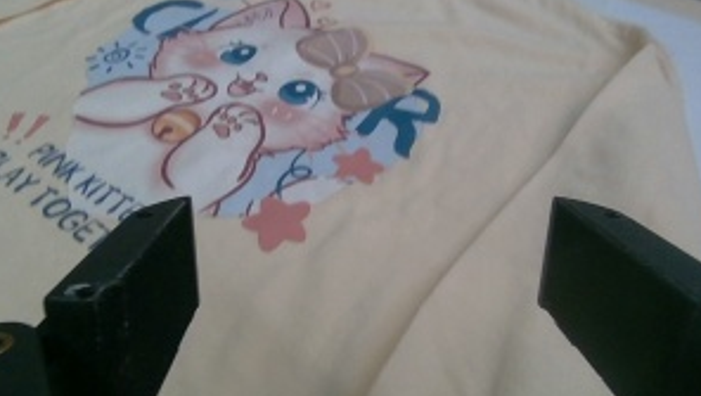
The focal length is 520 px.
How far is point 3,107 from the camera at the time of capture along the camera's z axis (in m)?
0.246

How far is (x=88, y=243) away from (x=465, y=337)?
0.473 feet

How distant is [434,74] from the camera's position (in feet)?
0.928

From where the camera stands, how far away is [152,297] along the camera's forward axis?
3.12 inches

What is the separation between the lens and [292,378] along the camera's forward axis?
0.163 m

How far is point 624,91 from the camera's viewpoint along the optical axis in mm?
257

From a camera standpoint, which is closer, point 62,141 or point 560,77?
point 62,141

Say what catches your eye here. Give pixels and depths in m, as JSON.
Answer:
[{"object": "shirt", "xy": [415, 309], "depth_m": 0.184}]

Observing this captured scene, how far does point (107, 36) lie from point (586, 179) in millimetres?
269

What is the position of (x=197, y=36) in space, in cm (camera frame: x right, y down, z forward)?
(-9.1, -9.5, 30.1)

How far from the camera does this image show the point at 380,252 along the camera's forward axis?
0.199 metres

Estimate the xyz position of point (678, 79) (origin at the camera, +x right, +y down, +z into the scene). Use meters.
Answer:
(0.169, -0.061, 0.275)

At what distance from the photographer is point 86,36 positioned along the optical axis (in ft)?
0.968

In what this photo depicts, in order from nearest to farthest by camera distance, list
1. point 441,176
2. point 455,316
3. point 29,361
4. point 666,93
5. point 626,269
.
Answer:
1. point 29,361
2. point 626,269
3. point 455,316
4. point 441,176
5. point 666,93

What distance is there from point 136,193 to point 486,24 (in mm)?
230

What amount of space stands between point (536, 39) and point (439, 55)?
2.50 inches

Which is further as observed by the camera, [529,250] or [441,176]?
[441,176]

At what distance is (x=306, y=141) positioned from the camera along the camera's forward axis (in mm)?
241
